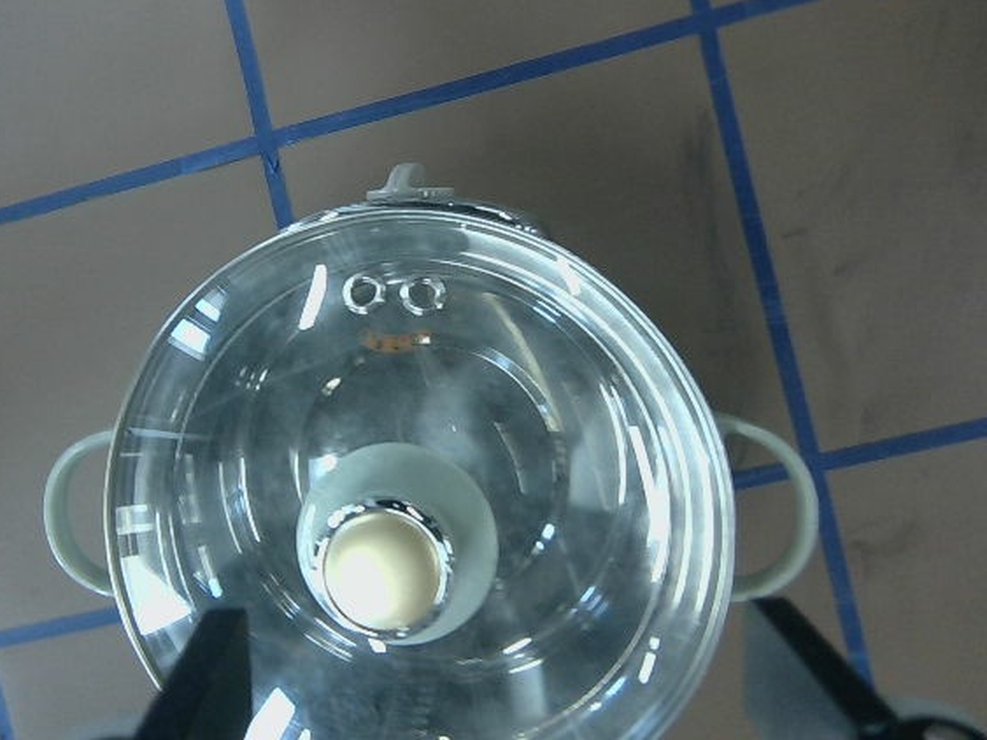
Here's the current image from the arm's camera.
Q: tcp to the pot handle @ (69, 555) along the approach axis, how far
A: In the gripper's forward direction, the gap from the tips to the pot handle @ (69, 555) measures 180 millimeters.
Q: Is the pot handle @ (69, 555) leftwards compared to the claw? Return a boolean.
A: true
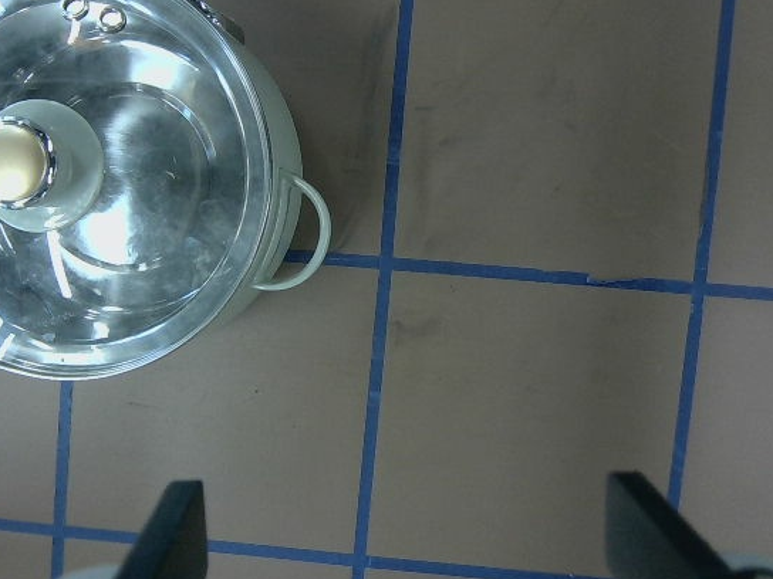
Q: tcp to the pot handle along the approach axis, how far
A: In the gripper's forward direction, the gap from the tips to the pot handle measures 236 millimeters.
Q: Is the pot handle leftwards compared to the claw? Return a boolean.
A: true
